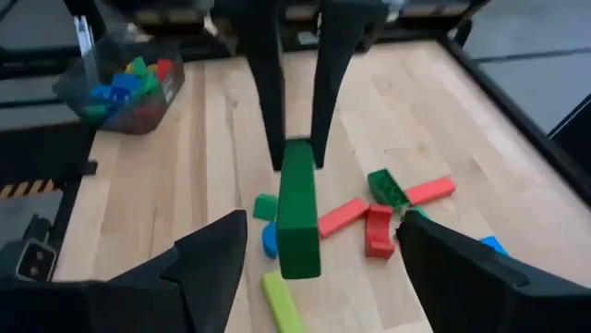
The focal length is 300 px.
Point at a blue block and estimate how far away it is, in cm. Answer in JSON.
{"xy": [265, 237], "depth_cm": 36.7}
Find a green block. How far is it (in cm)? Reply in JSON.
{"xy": [298, 240], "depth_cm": 10.0}
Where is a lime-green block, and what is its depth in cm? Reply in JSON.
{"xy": [278, 301], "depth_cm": 33.2}
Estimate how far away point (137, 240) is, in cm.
38.7
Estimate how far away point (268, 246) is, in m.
0.363
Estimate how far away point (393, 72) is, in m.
0.633
